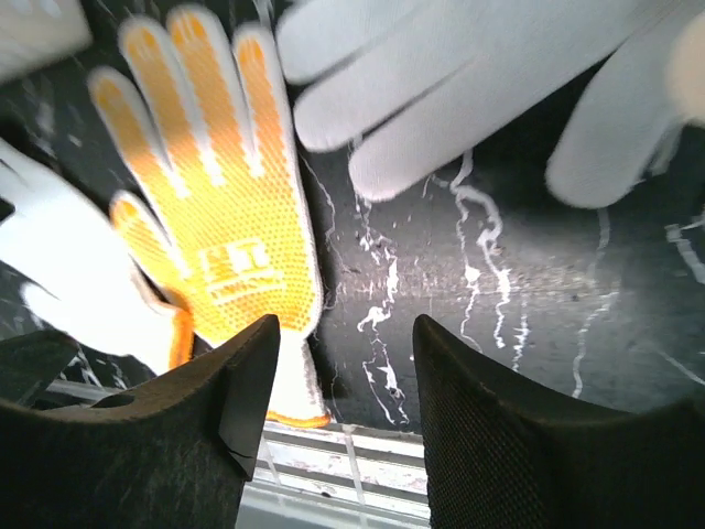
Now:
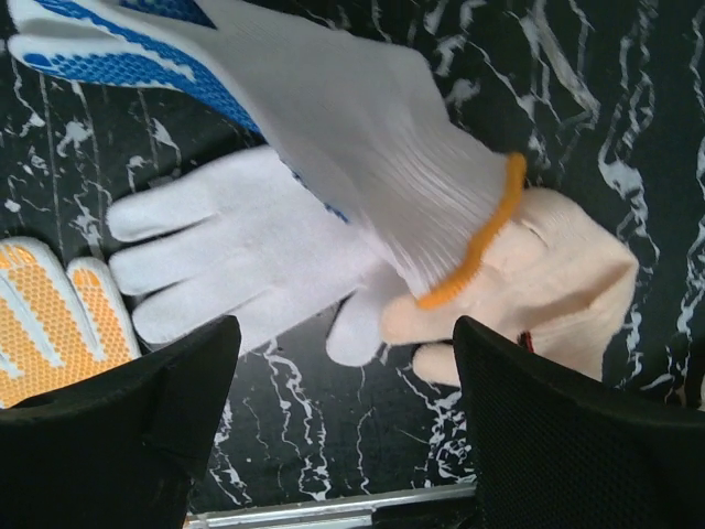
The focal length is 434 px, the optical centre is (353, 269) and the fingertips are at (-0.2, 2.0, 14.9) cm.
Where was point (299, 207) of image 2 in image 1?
out of view
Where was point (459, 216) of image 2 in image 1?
out of view
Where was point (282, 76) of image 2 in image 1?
out of view
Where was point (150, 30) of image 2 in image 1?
out of view
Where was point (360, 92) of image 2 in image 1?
out of view
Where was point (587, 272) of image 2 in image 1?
out of view
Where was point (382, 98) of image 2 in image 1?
out of view
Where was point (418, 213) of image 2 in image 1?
out of view
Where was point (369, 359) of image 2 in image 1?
[627, 188]
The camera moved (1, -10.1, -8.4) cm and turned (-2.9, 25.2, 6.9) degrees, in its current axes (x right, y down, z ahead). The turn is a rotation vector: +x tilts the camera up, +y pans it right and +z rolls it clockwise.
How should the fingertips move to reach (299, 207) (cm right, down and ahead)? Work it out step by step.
Same point in image 1: out of view, so can't triangulate
Depth by eye ≈ 22.1 cm
Right of the camera = (x − centre x) × depth / focal length = (299 − 353) × 22.1 / 434 = -2.7 cm
Down from the camera = (y − centre y) × depth / focal length = (207 − 269) × 22.1 / 434 = -3.2 cm
From the fingertips = (right, down, depth) − fingertips = (-2.7, -3.2, 22.1) − (-0.2, 2.0, 14.9) = (-2.5, -5.2, 7.2) cm
Would the fingertips close on that exact spot? no
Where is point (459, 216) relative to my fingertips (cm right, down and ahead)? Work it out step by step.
Same point in image 1: out of view, so can't triangulate
Depth by eye ≈ 17.0 cm
Right of the camera = (x − centre x) × depth / focal length = (459 − 353) × 17.0 / 434 = 4.2 cm
Down from the camera = (y − centre y) × depth / focal length = (216 − 269) × 17.0 / 434 = -2.1 cm
From the fingertips = (right, down, depth) − fingertips = (4.2, -2.1, 17.0) − (-0.2, 2.0, 14.9) = (4.4, -4.1, 2.1) cm
Would the fingertips close on that exact spot? no
